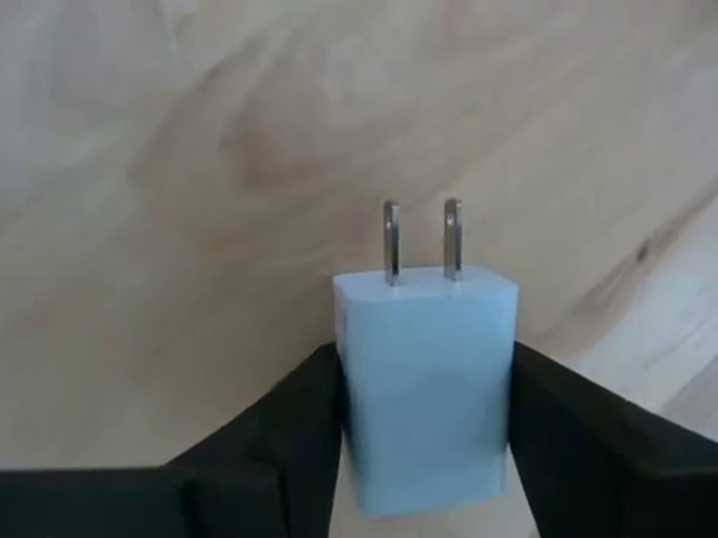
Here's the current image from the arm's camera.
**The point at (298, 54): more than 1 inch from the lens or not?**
yep

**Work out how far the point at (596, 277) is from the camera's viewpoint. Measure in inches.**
3.5

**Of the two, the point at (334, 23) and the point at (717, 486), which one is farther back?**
point at (334, 23)

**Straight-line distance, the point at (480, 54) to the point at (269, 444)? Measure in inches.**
2.6

